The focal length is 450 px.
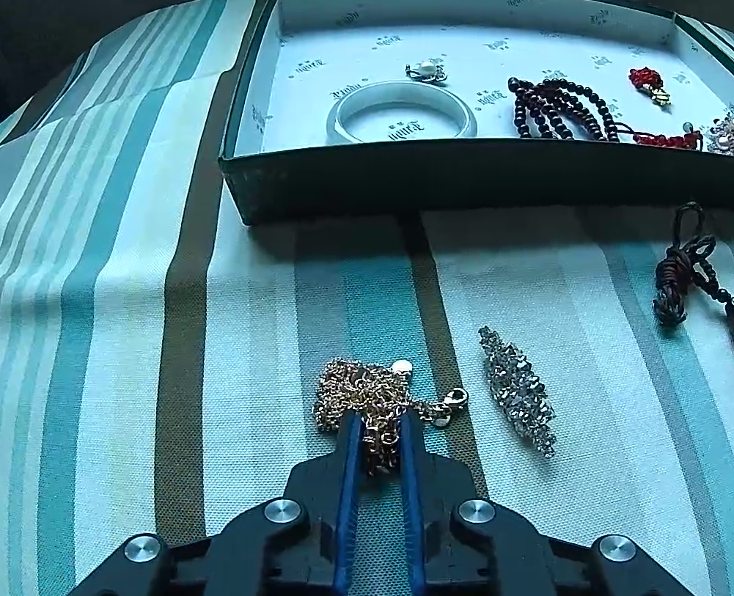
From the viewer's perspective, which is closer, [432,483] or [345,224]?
[432,483]

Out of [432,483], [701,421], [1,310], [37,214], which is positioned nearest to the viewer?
[432,483]

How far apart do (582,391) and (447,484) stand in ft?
0.222

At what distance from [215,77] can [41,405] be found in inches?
8.60

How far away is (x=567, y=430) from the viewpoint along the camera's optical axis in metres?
0.124

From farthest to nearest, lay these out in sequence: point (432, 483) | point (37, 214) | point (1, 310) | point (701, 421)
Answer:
point (37, 214)
point (1, 310)
point (701, 421)
point (432, 483)

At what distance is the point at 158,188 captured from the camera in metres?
0.194

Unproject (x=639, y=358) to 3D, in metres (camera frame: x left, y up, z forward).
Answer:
(-0.095, -0.020, 0.136)

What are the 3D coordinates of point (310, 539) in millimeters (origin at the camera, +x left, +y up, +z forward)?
(11, -44, 74)

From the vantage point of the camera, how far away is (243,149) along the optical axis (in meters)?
0.174

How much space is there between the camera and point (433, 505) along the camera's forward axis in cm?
8.2

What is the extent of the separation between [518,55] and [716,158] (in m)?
0.155

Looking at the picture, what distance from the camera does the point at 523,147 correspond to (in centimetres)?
14.7

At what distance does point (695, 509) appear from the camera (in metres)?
0.104

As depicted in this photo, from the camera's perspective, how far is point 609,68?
25.0 cm

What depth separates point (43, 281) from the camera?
16.2cm

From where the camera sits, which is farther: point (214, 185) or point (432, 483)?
point (214, 185)

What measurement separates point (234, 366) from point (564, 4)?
1.128 feet

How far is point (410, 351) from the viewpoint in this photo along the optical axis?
14.2 centimetres

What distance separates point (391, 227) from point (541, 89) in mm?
118

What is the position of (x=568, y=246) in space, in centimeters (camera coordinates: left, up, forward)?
(-7.8, 2.1, 16.3)

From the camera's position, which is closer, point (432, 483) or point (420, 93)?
point (432, 483)

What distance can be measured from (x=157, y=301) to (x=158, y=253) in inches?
0.99
